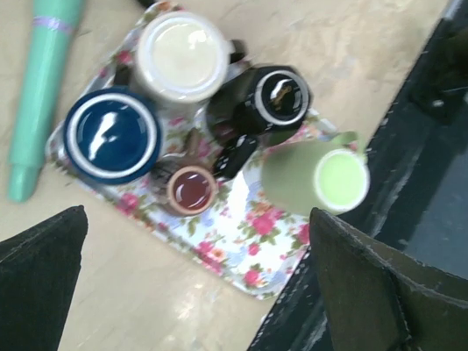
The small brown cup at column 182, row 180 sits 0.175 m from the gripper's fingertips.
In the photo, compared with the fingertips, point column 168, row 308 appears lower.
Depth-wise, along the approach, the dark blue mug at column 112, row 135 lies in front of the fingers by 0.137 m.
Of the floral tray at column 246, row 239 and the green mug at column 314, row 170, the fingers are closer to the green mug.
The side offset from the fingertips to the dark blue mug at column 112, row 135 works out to 0.079 m to the left.
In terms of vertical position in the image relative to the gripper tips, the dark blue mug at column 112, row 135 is further up.
